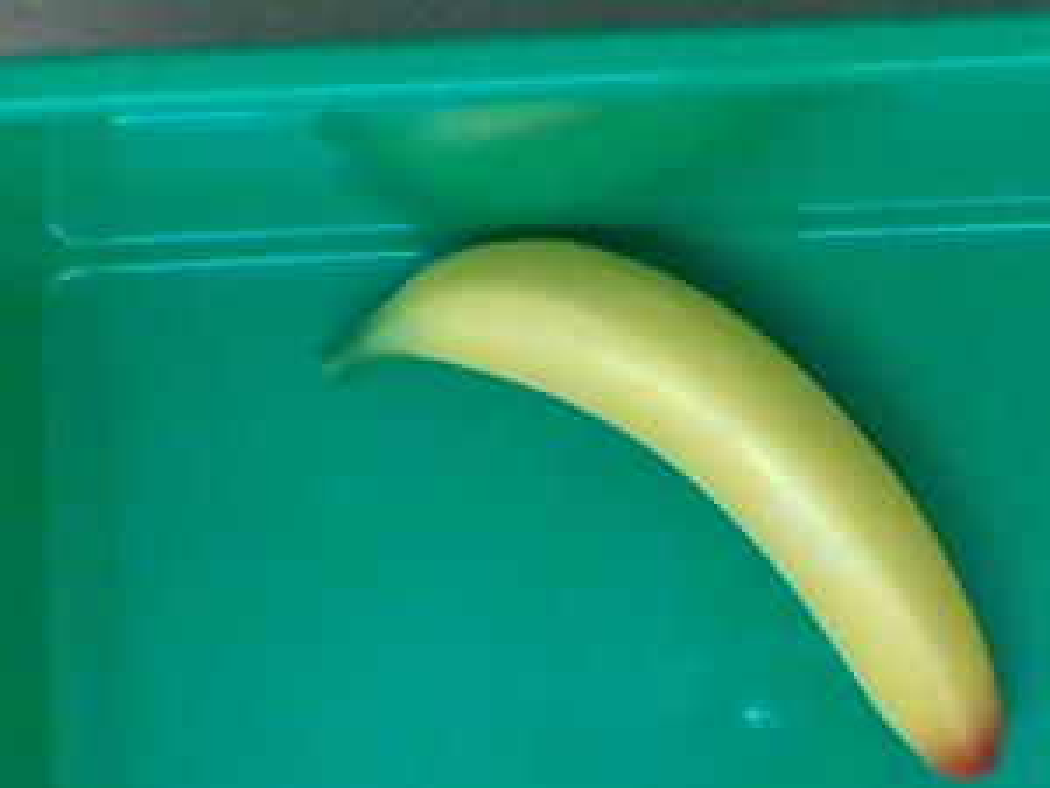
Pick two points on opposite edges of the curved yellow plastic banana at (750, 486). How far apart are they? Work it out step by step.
Real size ≈ 15.5 cm
Opposite edges: (422, 272), (982, 638)
Size in the image = √((982 - 422)² + (638 - 272)²) = 669 px
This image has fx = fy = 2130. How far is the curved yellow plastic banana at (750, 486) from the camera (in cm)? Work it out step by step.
Distance from the camera = focal length · real size / size in the image = 2130 · 15.5 / 669 = 49.3 cm
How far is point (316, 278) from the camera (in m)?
0.524
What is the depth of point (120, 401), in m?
0.524
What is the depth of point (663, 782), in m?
0.516
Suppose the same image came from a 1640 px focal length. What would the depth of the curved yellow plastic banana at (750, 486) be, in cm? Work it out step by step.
Distance from the camera = focal length · real size / size in the image = 1640 · 15.5 / 669 = 38.0 cm
